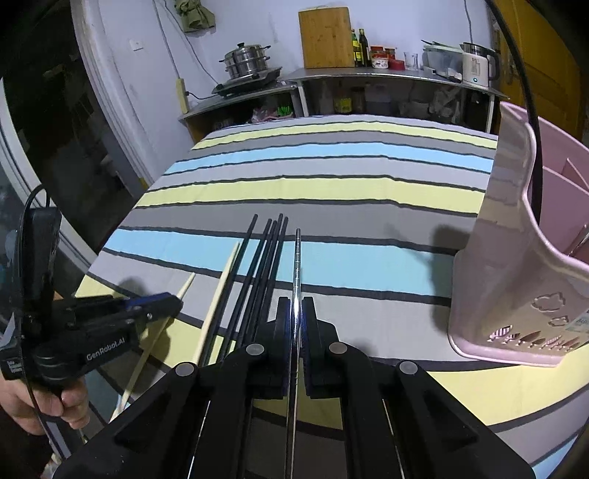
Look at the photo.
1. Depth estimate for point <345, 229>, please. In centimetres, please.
21.0
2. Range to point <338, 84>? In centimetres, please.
108.2
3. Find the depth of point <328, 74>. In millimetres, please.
822
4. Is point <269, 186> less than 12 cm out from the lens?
Nope.
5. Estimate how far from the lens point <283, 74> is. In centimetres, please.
118.4
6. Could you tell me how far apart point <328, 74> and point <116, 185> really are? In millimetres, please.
2950
